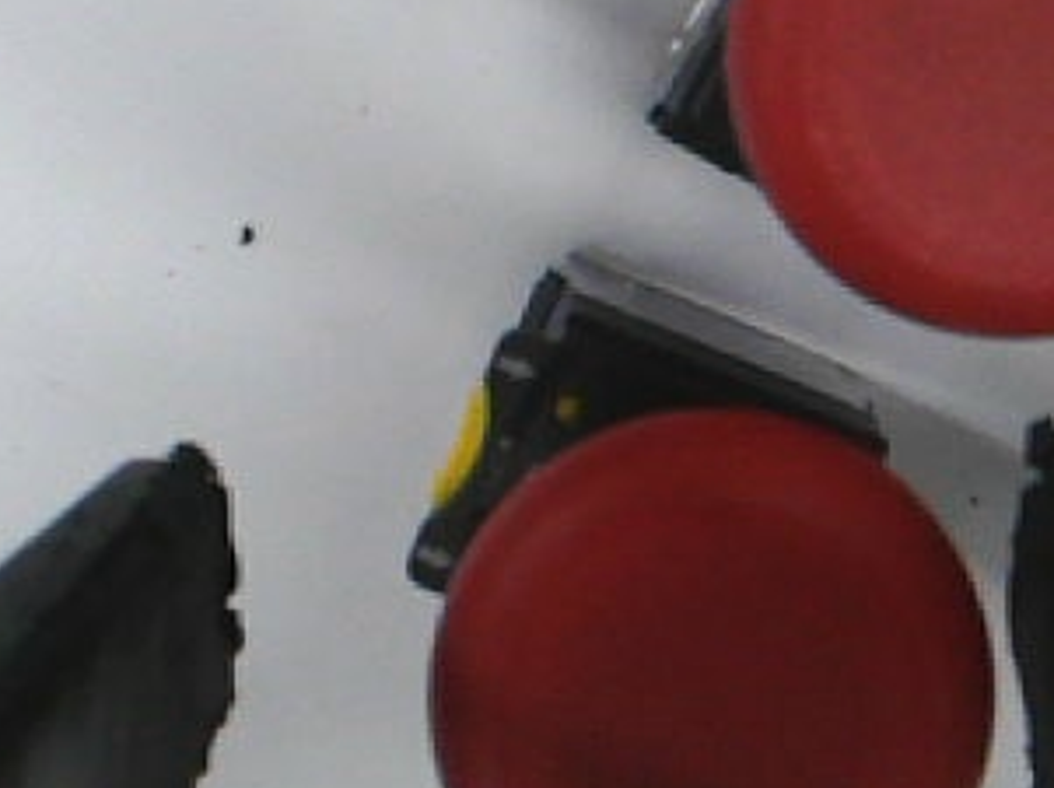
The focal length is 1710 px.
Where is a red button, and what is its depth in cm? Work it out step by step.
Position in the image: (712, 663)
Edges: (432, 693), (989, 693)
Size in pixels = 989 - 432 = 557 px
Physical size ≈ 3.7 cm
Depth = focal length × physical size / size in pixels = 1710 × 3.7 / 557 = 11.4 cm
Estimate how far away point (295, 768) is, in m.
0.190
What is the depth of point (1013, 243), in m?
0.112
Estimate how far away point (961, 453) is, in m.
0.191
